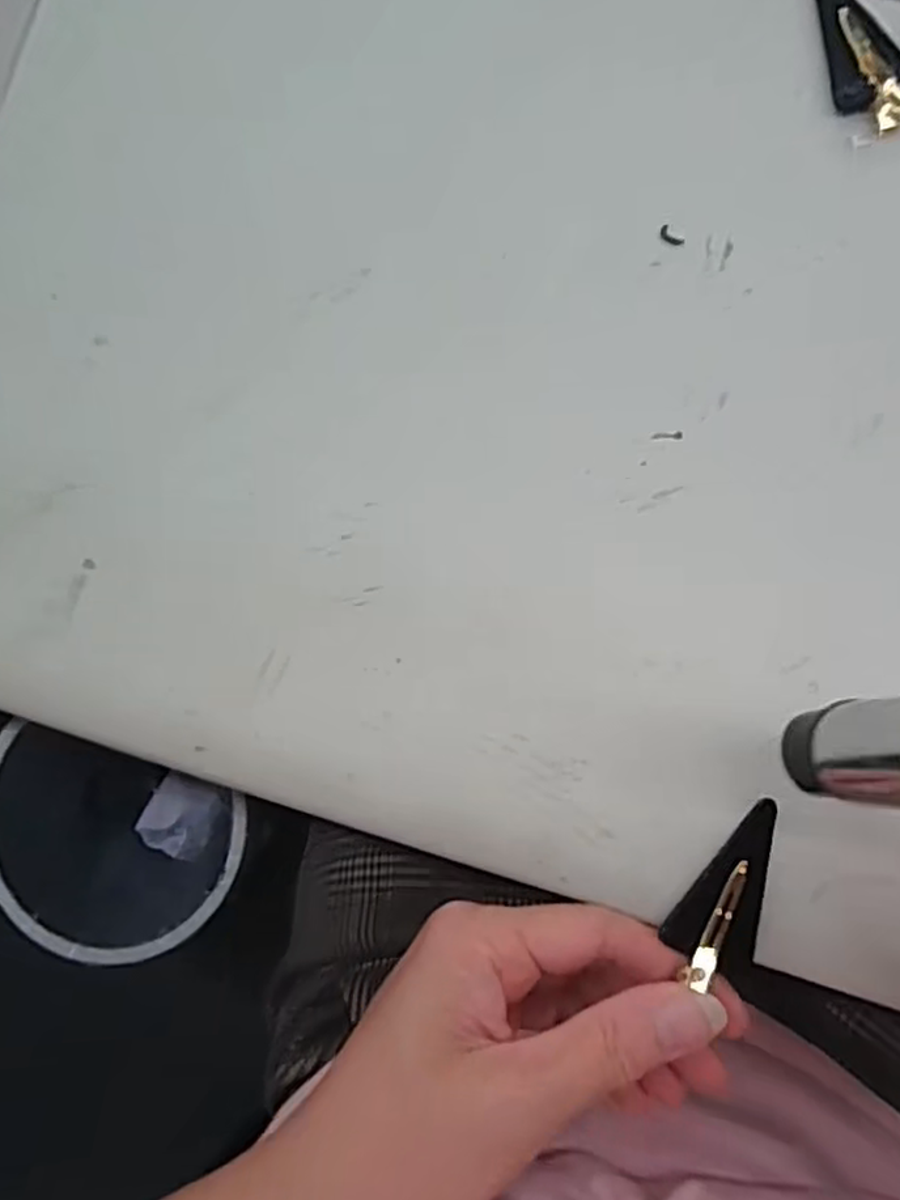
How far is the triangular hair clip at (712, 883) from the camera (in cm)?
23.3
